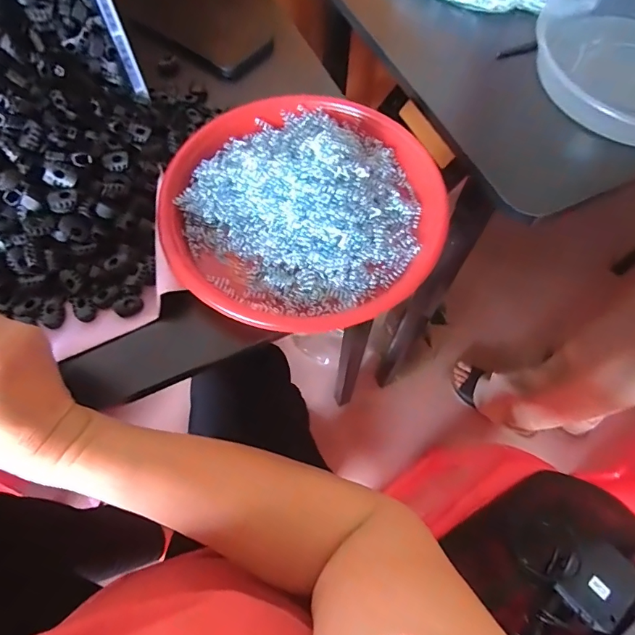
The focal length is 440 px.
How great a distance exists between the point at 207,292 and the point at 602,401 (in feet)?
2.003

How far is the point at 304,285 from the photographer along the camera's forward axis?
36.1 centimetres

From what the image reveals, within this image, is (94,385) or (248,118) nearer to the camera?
(94,385)

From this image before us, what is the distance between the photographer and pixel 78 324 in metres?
0.351

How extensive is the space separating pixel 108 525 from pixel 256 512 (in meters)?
0.423

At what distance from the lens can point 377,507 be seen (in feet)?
0.980

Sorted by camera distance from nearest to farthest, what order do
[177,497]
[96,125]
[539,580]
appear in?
[177,497] → [96,125] → [539,580]

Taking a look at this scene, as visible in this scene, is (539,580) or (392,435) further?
(392,435)

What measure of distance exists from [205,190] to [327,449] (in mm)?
837

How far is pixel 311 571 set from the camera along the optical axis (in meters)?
0.284

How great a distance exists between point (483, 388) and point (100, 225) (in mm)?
911

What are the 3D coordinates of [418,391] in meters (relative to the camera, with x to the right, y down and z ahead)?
(0.249, 0.181, 1.089)

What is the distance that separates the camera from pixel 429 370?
1102 mm

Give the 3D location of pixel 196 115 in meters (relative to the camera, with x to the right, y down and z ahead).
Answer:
(-0.122, -0.203, 0.447)

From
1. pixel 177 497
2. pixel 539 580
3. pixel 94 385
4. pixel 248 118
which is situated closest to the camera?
pixel 177 497

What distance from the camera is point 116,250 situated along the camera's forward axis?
14.26 inches

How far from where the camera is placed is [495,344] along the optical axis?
1.158 meters

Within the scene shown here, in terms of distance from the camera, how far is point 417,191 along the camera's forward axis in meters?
0.405

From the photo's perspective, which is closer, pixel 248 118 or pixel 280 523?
pixel 280 523

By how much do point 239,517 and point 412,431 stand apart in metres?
0.839

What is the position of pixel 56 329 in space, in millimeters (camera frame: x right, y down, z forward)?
(-208, 10, 351)

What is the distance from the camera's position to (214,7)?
570mm

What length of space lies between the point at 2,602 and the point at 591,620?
0.666 m
